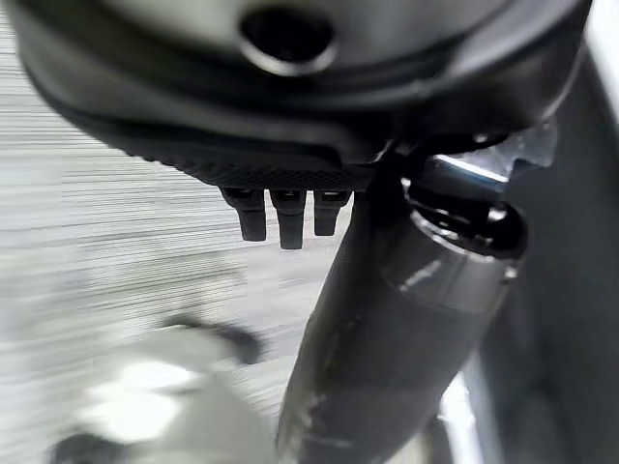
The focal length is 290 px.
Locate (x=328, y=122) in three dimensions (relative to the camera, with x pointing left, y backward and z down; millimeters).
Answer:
(-1, -52, -21)

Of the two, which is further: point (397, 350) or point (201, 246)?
point (201, 246)

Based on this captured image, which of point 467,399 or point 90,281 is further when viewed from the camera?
point 467,399

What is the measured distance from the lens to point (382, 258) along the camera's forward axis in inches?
2.38

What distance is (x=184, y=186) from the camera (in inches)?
22.37

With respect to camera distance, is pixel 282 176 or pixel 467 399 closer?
pixel 282 176

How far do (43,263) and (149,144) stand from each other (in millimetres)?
584

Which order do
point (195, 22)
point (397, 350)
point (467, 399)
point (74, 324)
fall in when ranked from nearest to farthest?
point (195, 22) → point (397, 350) → point (74, 324) → point (467, 399)

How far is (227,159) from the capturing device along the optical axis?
0.212 feet

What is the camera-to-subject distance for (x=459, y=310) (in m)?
0.058

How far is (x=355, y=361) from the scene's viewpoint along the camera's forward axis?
0.067 m

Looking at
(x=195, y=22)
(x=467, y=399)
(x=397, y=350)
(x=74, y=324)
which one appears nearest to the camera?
(x=195, y=22)

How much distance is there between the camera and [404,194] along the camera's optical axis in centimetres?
5.7

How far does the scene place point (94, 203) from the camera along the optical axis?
506 millimetres

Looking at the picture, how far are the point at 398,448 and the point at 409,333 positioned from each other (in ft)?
0.130

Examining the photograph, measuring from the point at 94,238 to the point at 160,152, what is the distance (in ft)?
1.851

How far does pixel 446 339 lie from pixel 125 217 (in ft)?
1.972

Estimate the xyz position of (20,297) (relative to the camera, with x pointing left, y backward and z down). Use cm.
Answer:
(47.2, -45.2, 8.4)

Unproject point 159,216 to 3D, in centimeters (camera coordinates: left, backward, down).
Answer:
(30.5, -54.4, -5.0)

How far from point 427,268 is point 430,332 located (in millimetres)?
14

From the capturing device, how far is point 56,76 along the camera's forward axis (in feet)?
0.160

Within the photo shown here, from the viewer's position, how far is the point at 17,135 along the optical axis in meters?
0.472
